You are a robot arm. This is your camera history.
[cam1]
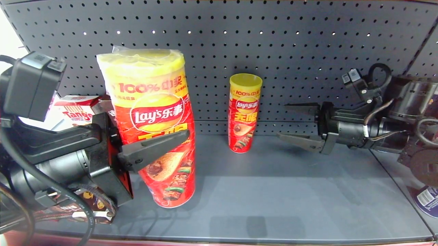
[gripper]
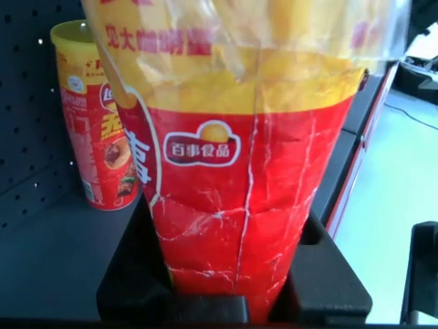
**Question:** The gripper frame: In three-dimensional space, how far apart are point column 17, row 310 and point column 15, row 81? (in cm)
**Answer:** Looks like 20.8 centimetres.

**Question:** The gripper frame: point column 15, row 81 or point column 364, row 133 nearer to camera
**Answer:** It looks like point column 15, row 81 is nearer.

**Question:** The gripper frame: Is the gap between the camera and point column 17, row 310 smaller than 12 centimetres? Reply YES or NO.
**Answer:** NO.

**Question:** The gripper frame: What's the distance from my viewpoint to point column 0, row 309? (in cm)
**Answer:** I'd say 24.8 centimetres.

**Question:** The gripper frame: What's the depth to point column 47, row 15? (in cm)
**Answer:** 25.5 centimetres, roughly.

